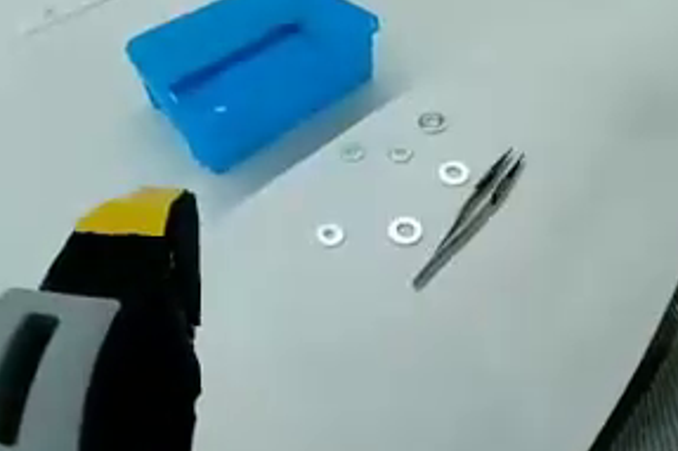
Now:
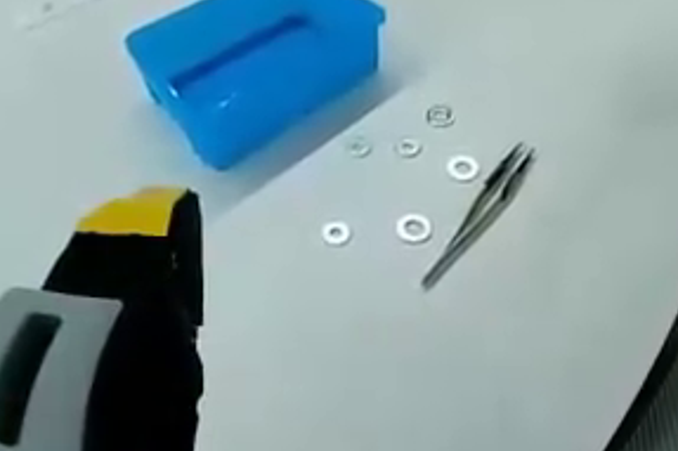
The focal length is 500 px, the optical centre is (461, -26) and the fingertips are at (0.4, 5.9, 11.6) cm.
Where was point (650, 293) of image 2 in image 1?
[639, 301]
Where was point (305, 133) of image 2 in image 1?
[301, 138]
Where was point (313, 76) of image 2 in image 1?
[308, 82]
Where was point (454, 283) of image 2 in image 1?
[444, 284]
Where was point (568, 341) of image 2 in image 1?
[555, 343]
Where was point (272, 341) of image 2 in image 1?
[267, 339]
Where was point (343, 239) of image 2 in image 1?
[337, 241]
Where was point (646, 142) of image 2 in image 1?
[633, 150]
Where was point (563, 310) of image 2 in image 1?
[550, 313]
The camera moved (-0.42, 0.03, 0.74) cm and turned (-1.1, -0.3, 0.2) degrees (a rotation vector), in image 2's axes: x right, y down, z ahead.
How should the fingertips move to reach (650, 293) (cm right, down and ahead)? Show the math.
Same point in image 1: (639, 301)
Lens distortion: too large to triangulate
Estimated depth ≈ 21.6 cm
Right of the camera ≈ 10.2 cm
Down from the camera ≈ 17.3 cm
Offset = (right, down, depth) - fingertips = (10.2, 17.3, 21.6) - (0.4, 5.9, 11.6) = (9.8, 11.4, 10.0) cm
Between the fingers? no
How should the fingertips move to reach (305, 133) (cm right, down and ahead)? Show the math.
Same point in image 1: (301, 138)
Lens distortion: too large to triangulate
Estimated depth ≈ 31.4 cm
Right of the camera ≈ -10.5 cm
Down from the camera ≈ 10.8 cm
Offset = (right, down, depth) - fingertips = (-10.5, 10.8, 31.4) - (0.4, 5.9, 11.6) = (-10.9, 4.9, 19.8) cm
Between the fingers? no
